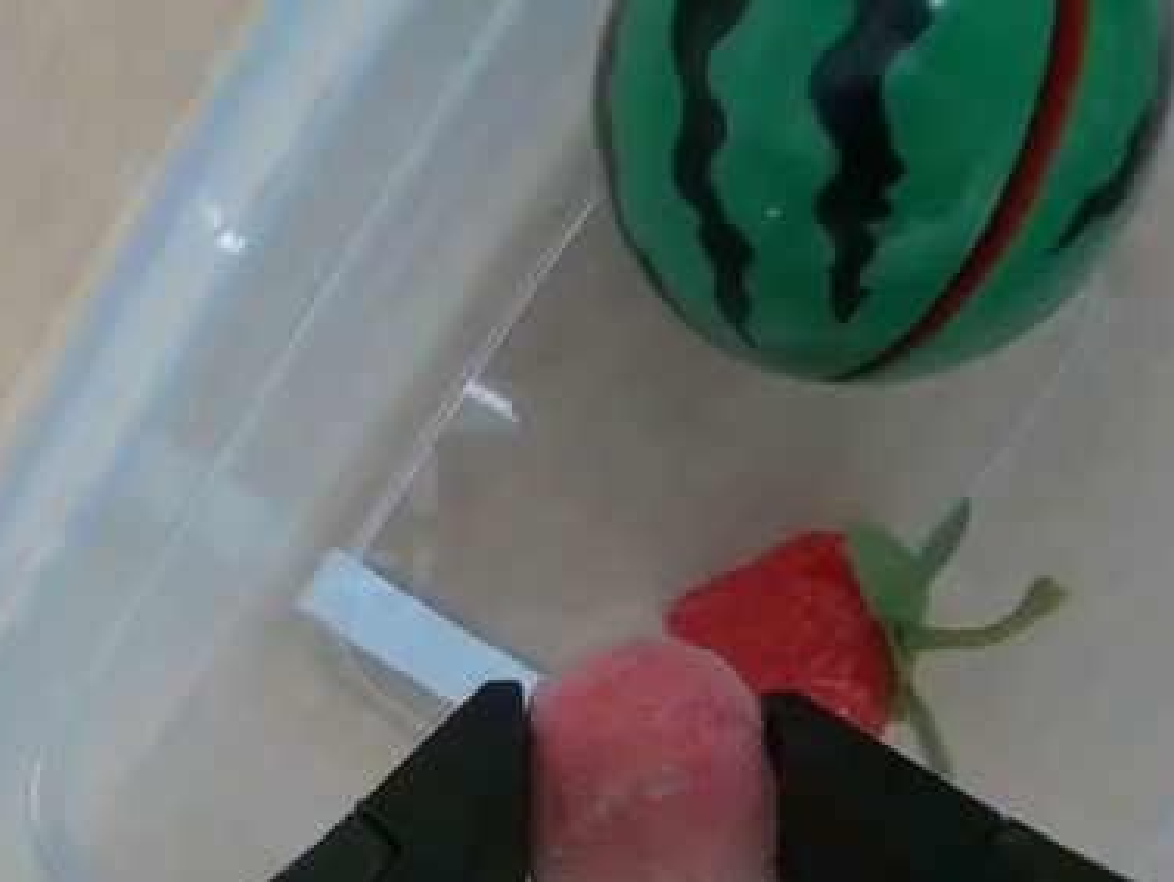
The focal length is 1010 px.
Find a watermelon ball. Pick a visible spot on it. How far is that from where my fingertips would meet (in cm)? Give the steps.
Where the fingertips would meet: pixel (663, 745), depth ≈ 11.0 cm
Watermelon ball: pixel (877, 153), depth ≈ 9.2 cm
Ahead = object depth - fingertip depth = 9.2 - 11.0 = -1.8 cm
Right of the fingertips ≈ 1.8 cm
Down from the fingertips ≈ -5.7 cm
Distance = √(ahead² + right² + down²) = √((-1.8)² + 1.8² + (-5.7)²) = 6.2 cm
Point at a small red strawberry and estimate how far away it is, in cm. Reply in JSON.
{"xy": [815, 616], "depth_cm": 14.1}
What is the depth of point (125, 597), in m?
0.161
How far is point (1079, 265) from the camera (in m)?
0.104
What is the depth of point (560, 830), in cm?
9.0
